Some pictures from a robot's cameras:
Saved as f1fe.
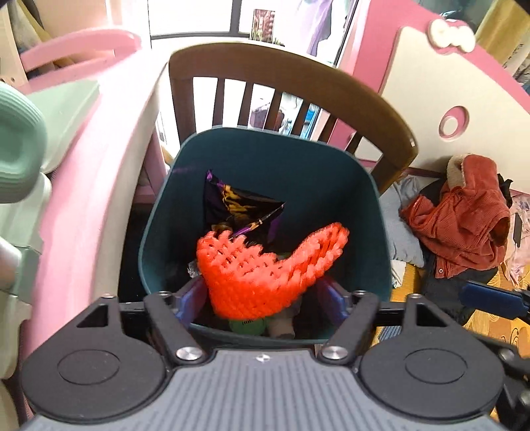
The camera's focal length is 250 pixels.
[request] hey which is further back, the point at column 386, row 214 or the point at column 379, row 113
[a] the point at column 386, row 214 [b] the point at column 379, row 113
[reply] a
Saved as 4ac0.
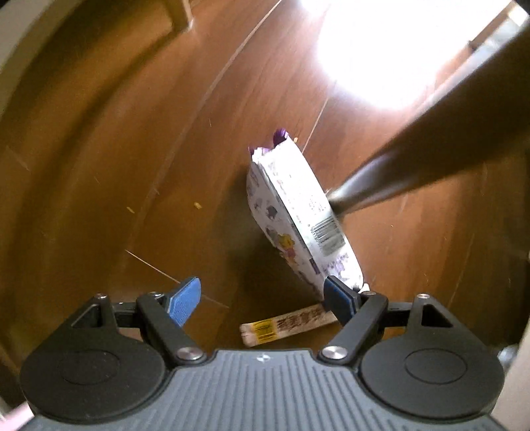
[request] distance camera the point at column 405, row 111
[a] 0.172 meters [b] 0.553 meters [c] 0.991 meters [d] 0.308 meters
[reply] d
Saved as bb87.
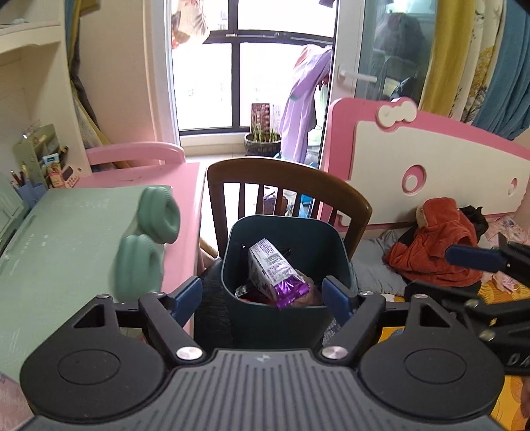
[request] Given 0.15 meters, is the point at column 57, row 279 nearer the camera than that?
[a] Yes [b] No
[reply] b
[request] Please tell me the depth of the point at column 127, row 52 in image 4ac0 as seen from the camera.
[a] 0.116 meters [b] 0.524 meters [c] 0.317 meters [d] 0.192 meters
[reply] c
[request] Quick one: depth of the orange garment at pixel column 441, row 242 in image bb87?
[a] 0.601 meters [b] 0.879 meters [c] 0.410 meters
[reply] a
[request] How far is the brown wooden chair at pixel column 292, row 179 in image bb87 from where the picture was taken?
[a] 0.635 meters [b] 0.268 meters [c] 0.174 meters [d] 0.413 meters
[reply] a
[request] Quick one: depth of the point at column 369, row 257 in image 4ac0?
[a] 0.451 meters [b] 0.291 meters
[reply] b
